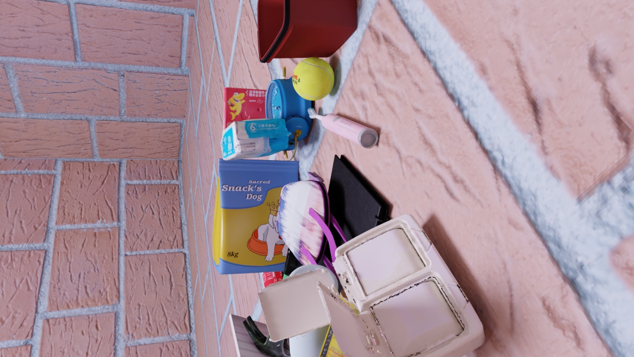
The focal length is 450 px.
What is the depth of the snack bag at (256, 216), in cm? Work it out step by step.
Opposite edges: (253, 159), (253, 273)
True span ≈ 21.3 cm
Apparent span = 273 - 159 = 114 px
Depth = focal length * true span / apparent span = 450 * 21.3 / 114 = 84.1 cm
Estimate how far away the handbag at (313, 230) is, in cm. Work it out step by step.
Opposite edges: (296, 181), (333, 272)
True span ≈ 14.2 cm
Apparent span = sqrt((333 - 296)^2 + (272 - 181)^2) = 98 px
Depth = focal length * true span / apparent span = 450 * 14.2 / 98 = 65.2 cm
